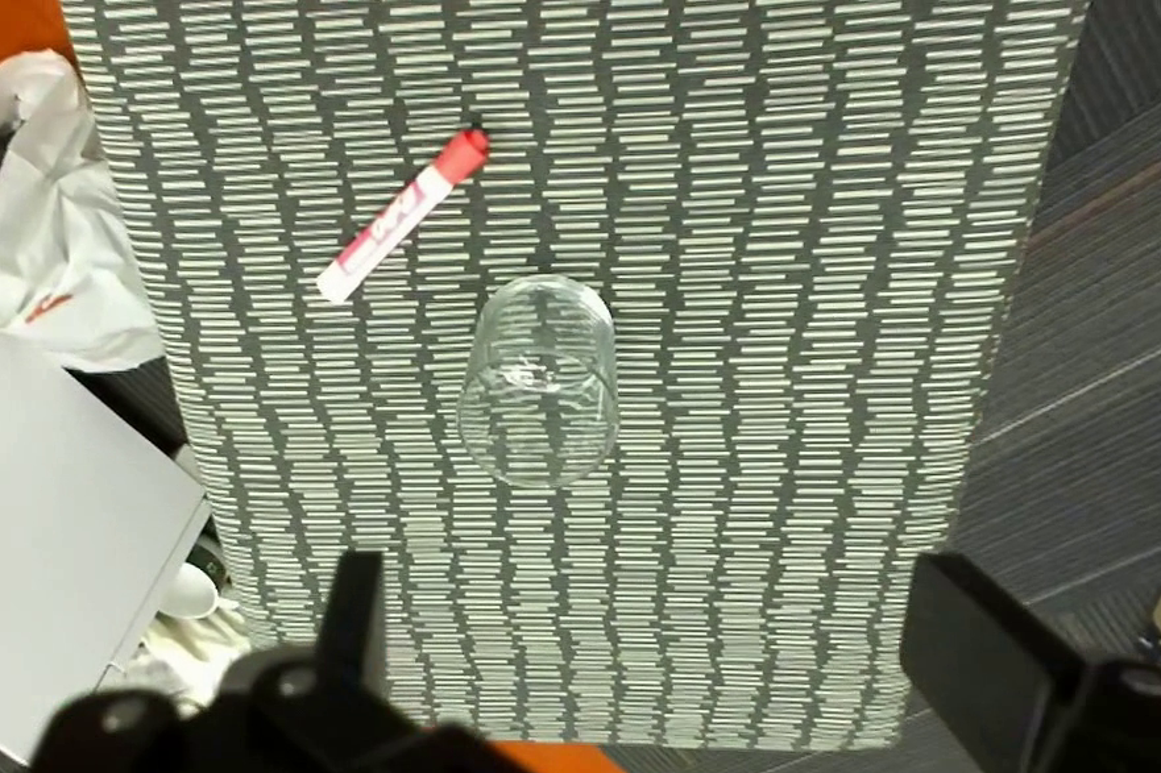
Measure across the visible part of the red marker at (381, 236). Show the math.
Real span: about 12.0 cm
Edges: (323, 295), (484, 134)
Apparent span = sqrt((484 - 323)^2 + (295 - 134)^2) = 228 px
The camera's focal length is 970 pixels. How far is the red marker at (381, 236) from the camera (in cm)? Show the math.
Distance from the camera = focal length * real span / apparent span = 970 * 12.0 / 228 = 51.1 cm
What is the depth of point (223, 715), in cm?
11.5
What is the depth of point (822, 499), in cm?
59.7
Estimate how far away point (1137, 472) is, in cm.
127.2
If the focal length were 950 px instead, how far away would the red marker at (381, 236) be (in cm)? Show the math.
Distance from the camera = focal length * real span / apparent span = 950 * 12.0 / 228 = 50.0 cm
